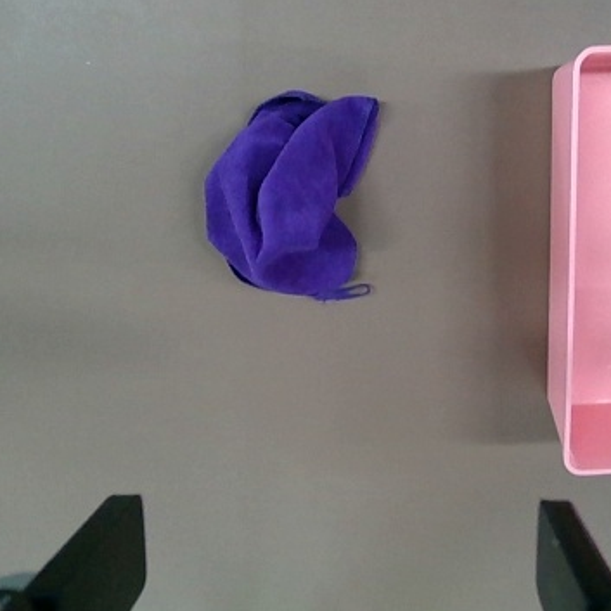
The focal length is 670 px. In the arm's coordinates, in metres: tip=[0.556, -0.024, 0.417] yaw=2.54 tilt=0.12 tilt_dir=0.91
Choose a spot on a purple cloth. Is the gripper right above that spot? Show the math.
Purple cloth: pixel (293, 194)
Going straight down, the gripper lands at: (377, 223)
Gap right in the image ≈ -0.060 m
Gap up in the image ≈ 0.034 m
Image right, in the arm's axes = (cos(yaw), sin(yaw)) = (cos(2.54), sin(2.54)) = (-0.824, 0.566)
Image up, in the arm's axes = (-sin(yaw), cos(yaw)) = (-0.566, -0.824)
Move = gap right · image right + gap up · image up = -0.060 · (-0.824, 0.566) + 0.034 · (-0.566, -0.824) = (0.030, -0.062) m
New position = tip + move = (0.556, -0.024) + (0.030, -0.062) = (0.586, -0.086) m
Length of the move = √(0.030² + (-0.062)²) = 0.069 m
Lined up (within 0.02 m)? 0.069 ≥ 0.02, so no
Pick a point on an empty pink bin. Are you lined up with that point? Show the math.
Empty pink bin: pixel (561, 250)
Going straight down, the gripper lands at: (377, 223)
Gap right in the image ≈ 0.142 m
Gap up in the image ≈ -0.011 m
Image right, in the arm's axes = (cos(yaw), sin(yaw)) = (cos(2.54), sin(2.54)) = (-0.824, 0.566)
Image up, in the arm's axes = (-sin(yaw), cos(yaw)) = (-0.566, -0.824)
Move = gap right · image right + gap up · image up = 0.142 · (-0.824, 0.566) + (-0.011) · (-0.566, -0.824) = (-0.111, 0.089) m
New position = tip + move = (0.556, -0.024) + (-0.111, 0.089) = (0.445, 0.065) m
Length of the move = √((-0.111)² + 0.089²) = 0.142 m
Lined up (within 0.02 m)? 0.142 ≥ 0.02, so no
